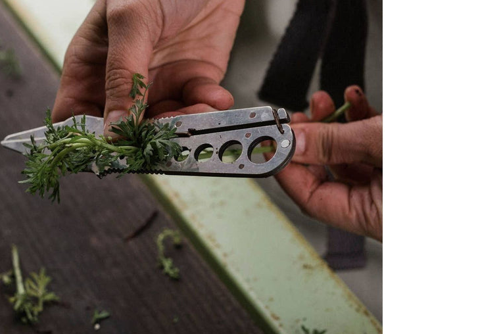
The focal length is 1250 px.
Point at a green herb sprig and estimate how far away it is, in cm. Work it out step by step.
Location: (99, 147)
Endpoints: (22, 170), (173, 126)
Span in pixels = √((173 - 22)² + (170 - 126)²) = 157 px
True span ≈ 9.8 cm
Distance from the camera = focal length · true span / span in pixels = 1250 · 9.8 / 157 = 78.0 cm
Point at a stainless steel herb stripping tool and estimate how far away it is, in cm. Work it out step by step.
Location: (207, 143)
Endpoints: (2, 141), (294, 143)
Span in pixels = √((294 - 2)² + (143 - 141)²) = 292 px
True span ≈ 17.6 cm
Distance from the camera = focal length · true span / span in pixels = 1250 · 17.6 / 292 = 75.3 cm
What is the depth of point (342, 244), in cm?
101.8
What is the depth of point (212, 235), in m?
0.928
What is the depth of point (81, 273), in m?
0.890
